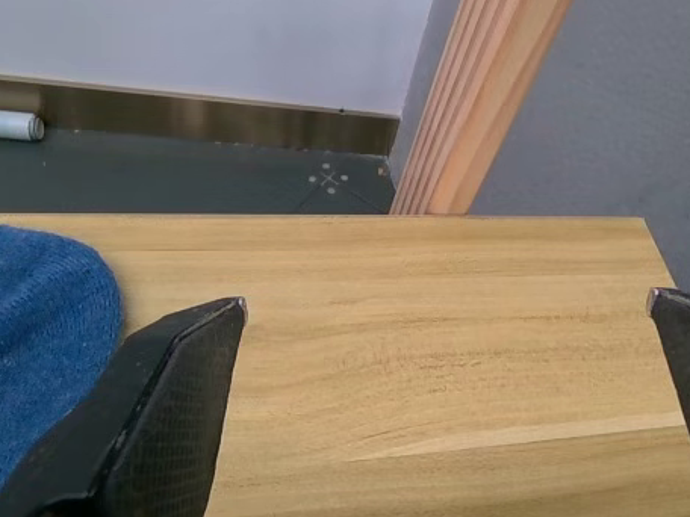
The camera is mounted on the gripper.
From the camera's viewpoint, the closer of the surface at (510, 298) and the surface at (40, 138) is the surface at (510, 298).
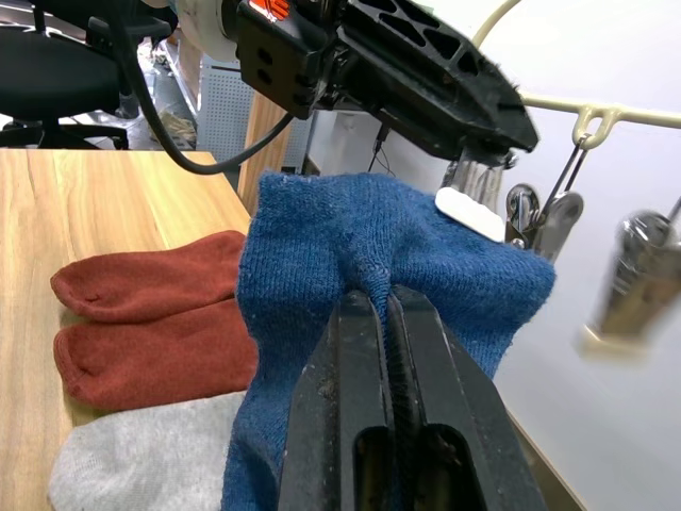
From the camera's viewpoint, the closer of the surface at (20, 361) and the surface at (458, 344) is the surface at (458, 344).
